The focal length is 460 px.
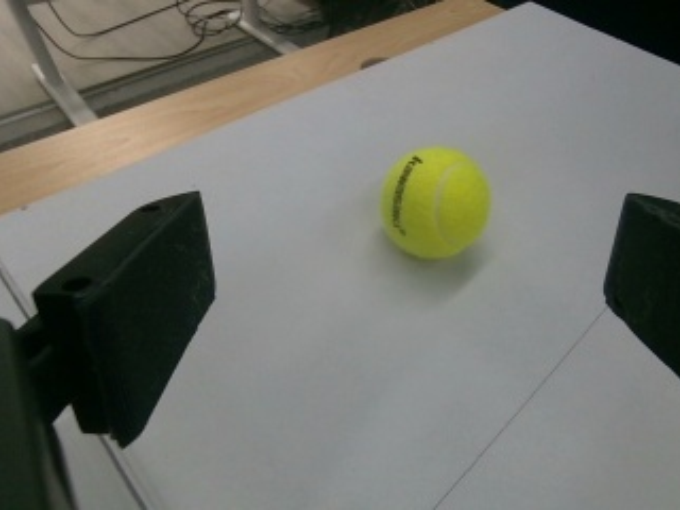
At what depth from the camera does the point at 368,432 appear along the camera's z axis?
8.45 inches

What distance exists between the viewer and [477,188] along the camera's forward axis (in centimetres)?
25.2

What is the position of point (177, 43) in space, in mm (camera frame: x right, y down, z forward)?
(-633, -830, 1850)

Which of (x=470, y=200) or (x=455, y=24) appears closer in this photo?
(x=470, y=200)

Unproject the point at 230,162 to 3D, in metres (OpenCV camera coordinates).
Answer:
(-0.080, -0.068, 0.346)

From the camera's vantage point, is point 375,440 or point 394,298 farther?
point 394,298

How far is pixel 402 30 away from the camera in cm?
55.3

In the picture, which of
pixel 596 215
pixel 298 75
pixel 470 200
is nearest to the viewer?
pixel 470 200

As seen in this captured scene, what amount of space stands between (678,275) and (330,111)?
1.154ft

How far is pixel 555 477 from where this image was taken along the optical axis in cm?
20.2

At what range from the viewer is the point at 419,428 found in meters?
0.216

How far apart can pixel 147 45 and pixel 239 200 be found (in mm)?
1826

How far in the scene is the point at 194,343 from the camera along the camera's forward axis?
0.801 feet

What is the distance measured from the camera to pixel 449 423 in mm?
218

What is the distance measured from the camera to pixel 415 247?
0.263 meters

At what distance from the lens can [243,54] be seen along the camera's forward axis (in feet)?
5.951

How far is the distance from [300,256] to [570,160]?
238mm

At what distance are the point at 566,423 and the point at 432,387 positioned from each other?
6.8 centimetres

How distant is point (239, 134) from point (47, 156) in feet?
0.498

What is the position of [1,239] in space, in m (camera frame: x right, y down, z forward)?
(-0.204, -0.010, 0.294)

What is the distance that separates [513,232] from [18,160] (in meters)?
0.379

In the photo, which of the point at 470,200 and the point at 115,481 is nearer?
the point at 115,481

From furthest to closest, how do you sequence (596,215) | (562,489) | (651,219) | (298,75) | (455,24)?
(455,24)
(298,75)
(596,215)
(562,489)
(651,219)
